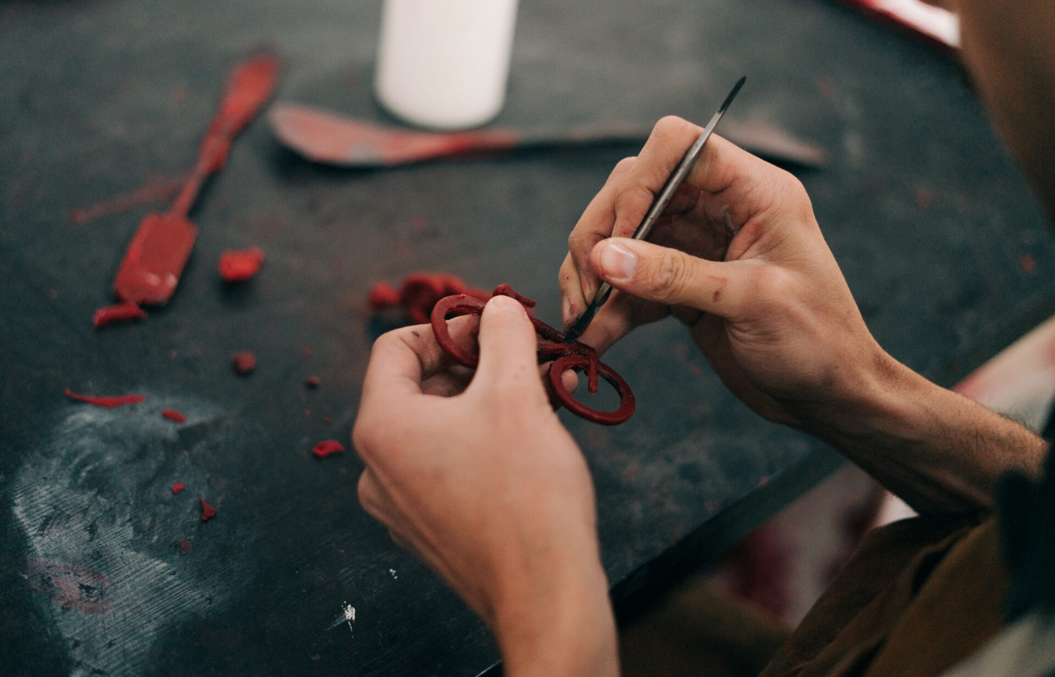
How much does the red wax crumb @ x=105, y=400 measure along its longest side?
Answer: approx. 3.5 cm
What's the range from the camera to the red wax crumb @ x=105, y=400?
Answer: approx. 42.7 cm
